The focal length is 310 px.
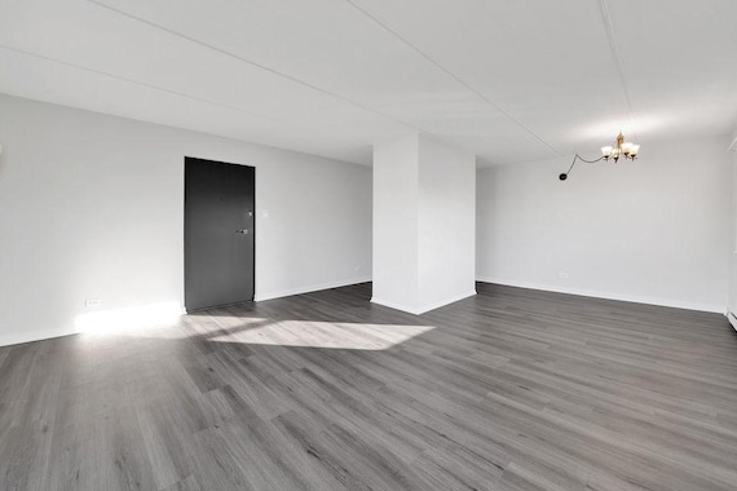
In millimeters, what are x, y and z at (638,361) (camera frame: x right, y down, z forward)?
(2461, 1045, 2730)

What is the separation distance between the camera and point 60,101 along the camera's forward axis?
3.31 metres

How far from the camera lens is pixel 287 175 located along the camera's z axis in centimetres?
531

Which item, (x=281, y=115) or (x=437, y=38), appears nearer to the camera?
(x=437, y=38)

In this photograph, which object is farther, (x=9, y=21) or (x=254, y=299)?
(x=254, y=299)

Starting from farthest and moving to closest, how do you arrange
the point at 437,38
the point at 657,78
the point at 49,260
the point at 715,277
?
the point at 715,277 > the point at 49,260 > the point at 657,78 > the point at 437,38

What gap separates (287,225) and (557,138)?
4520 mm

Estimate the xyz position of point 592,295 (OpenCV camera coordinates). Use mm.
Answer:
(3952, 859, 5253)

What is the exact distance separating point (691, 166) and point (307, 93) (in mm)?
5581

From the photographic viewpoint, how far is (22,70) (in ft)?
8.67

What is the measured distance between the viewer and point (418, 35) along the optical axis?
6.69 ft

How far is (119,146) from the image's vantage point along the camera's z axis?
3.78 metres

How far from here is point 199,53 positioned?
2.33 m

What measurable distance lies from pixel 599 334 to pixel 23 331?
243 inches

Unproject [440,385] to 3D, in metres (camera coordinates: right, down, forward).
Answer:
(0.56, 1.07, 2.38)

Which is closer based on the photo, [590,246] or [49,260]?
[49,260]

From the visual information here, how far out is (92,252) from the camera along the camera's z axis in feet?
12.0

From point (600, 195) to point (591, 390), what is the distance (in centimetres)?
421

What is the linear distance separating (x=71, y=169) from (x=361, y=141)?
344cm

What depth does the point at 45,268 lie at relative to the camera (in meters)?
3.42

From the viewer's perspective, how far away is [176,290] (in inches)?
169

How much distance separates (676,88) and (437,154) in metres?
2.59

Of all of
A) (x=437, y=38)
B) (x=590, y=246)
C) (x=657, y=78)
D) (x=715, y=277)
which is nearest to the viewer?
(x=437, y=38)
